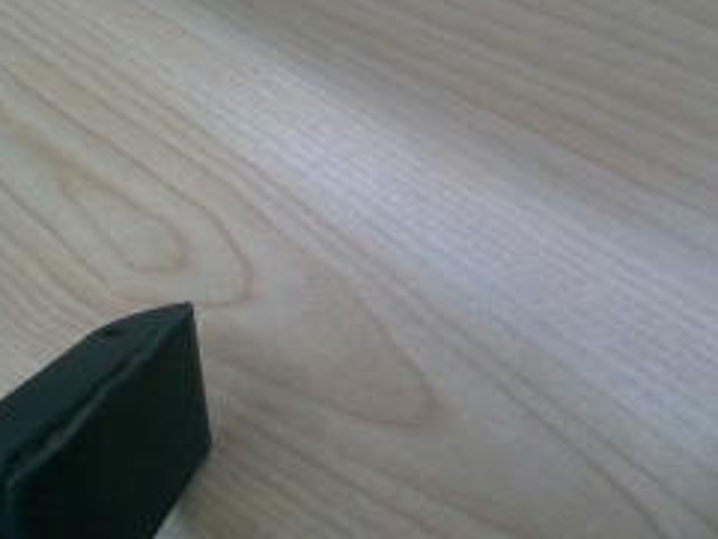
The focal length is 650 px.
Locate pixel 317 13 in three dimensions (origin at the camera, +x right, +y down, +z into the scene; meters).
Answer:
(-0.009, -0.058, 0.150)

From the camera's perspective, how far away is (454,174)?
0.124m

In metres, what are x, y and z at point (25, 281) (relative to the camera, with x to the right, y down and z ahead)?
(-0.058, 0.002, 0.124)

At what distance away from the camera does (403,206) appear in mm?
122

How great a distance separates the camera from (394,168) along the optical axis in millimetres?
126

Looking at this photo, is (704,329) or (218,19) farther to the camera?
(218,19)

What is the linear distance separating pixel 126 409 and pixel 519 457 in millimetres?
58

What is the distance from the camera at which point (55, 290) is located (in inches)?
4.82

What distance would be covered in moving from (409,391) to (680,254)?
5.5 cm

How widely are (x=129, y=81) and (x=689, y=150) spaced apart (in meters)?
0.117

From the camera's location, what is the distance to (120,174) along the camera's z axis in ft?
0.438

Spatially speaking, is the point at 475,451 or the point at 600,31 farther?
the point at 600,31

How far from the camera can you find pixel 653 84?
0.423 ft

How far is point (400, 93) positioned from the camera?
135 mm

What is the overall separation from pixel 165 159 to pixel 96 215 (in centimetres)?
1.7

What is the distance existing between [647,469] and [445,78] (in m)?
0.087

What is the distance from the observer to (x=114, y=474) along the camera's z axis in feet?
0.222

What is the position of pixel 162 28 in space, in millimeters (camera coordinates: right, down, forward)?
(-43, -54, 153)

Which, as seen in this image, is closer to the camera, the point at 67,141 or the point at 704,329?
the point at 704,329

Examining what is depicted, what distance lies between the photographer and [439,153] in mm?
127

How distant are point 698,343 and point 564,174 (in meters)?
0.040
